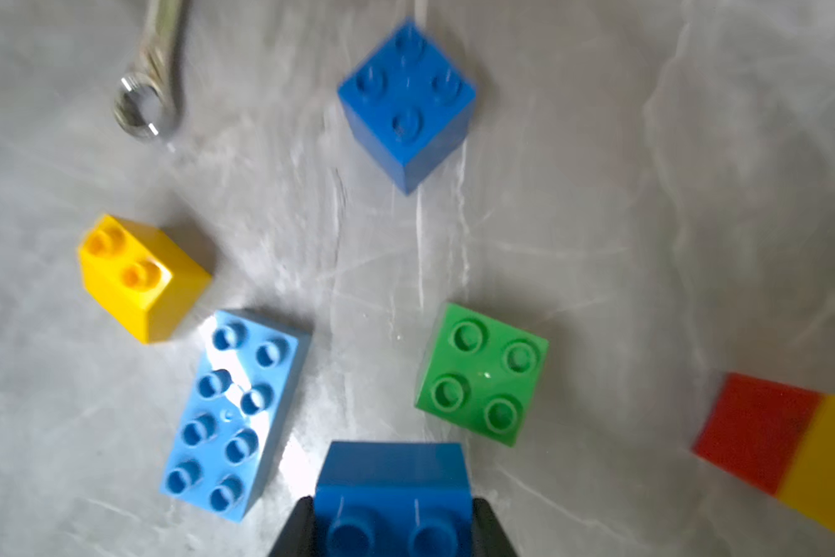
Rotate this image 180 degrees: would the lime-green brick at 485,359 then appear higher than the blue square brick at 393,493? No.
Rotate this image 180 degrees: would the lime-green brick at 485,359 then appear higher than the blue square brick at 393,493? No.
